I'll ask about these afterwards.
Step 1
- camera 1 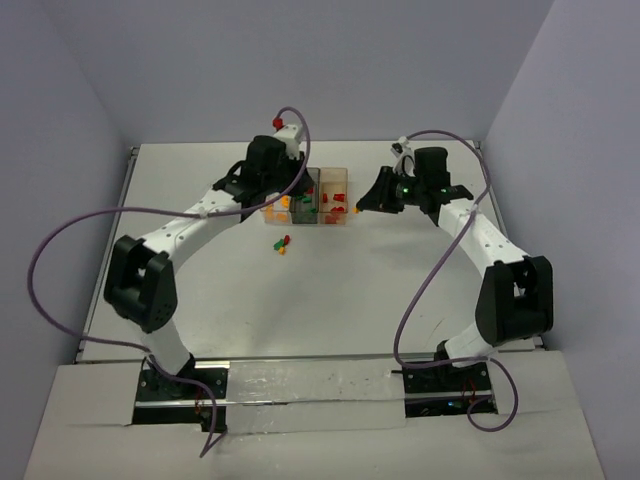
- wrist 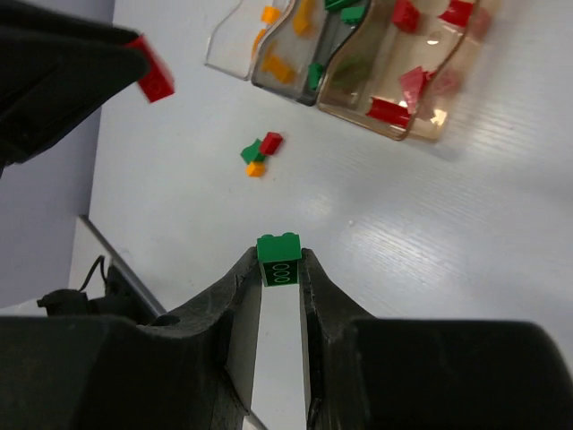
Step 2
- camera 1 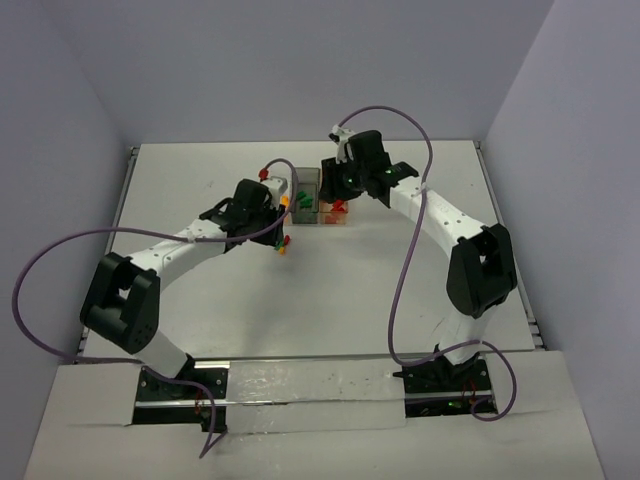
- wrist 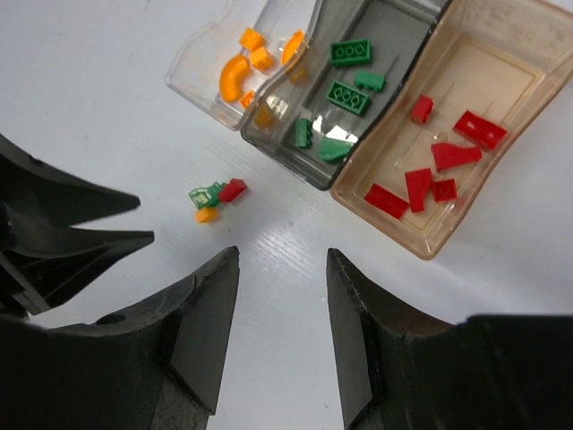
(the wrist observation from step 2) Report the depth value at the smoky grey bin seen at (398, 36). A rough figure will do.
28 centimeters.
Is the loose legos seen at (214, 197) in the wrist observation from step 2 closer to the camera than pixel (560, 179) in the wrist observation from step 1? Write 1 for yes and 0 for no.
0
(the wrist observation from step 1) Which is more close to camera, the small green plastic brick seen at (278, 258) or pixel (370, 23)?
The small green plastic brick seen at (278, 258).
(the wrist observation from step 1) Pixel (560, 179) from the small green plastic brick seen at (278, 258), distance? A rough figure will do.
21 centimeters.
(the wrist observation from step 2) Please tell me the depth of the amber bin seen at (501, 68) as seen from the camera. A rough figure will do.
26 centimeters.
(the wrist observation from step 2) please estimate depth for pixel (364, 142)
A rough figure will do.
24 centimeters.
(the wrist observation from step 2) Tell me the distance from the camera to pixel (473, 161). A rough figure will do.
26 centimeters.
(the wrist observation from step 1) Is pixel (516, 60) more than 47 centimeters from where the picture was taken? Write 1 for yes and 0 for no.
0
